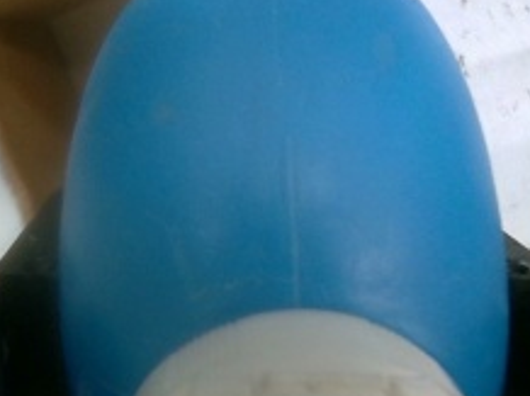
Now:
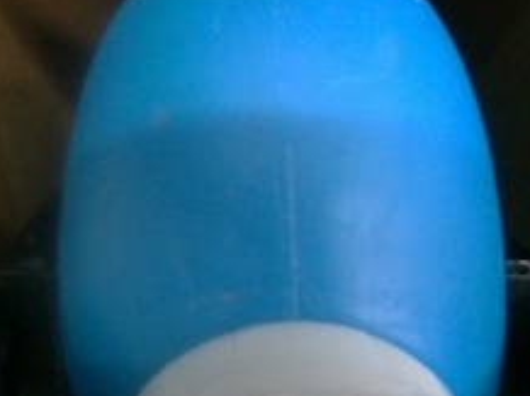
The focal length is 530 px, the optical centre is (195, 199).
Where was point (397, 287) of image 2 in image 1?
moved
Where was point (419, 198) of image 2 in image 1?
moved
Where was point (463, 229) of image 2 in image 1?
moved
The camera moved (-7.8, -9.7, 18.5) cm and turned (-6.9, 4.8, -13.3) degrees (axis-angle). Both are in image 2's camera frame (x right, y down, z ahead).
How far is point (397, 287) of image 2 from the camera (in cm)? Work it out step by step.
In image 1: it moved, so can't triangulate
Estimated depth ≈ 6.5 cm
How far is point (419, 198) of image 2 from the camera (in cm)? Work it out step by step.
In image 1: it moved, so can't triangulate
Estimated depth ≈ 6.7 cm
